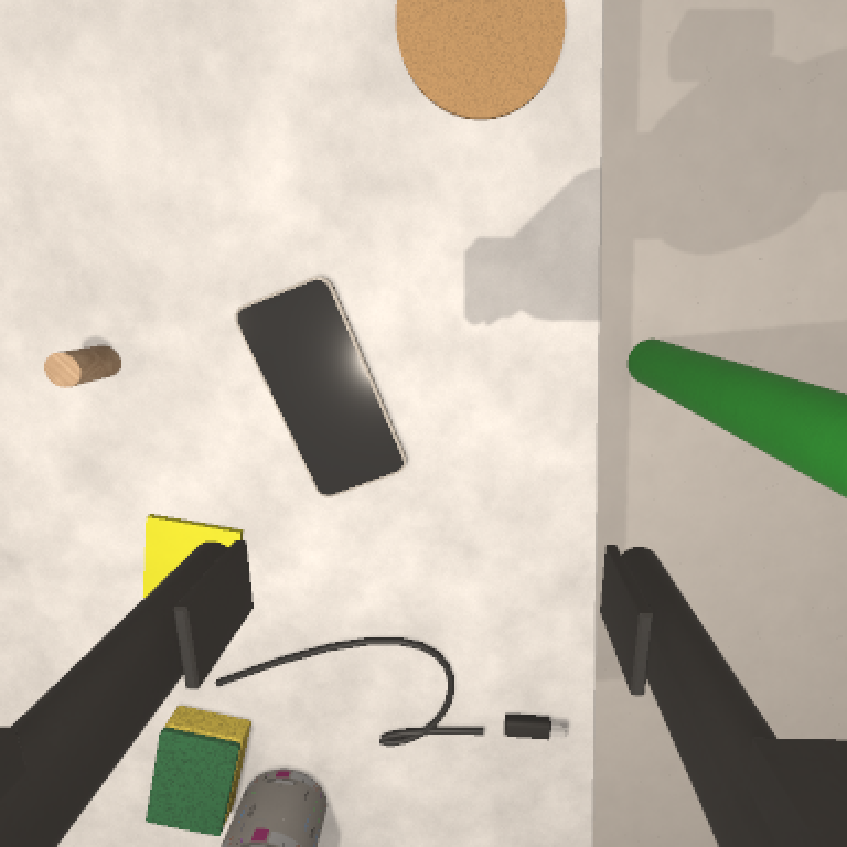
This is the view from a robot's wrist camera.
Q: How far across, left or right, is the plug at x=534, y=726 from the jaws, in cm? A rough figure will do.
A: 6 centimeters to the right
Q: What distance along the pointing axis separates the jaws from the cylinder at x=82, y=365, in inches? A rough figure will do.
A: 9 inches
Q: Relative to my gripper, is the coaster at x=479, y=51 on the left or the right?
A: right
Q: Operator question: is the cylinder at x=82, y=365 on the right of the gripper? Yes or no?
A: no
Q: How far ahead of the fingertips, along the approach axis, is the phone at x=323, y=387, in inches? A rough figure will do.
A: 10 inches
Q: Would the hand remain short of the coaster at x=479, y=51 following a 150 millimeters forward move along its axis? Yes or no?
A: yes
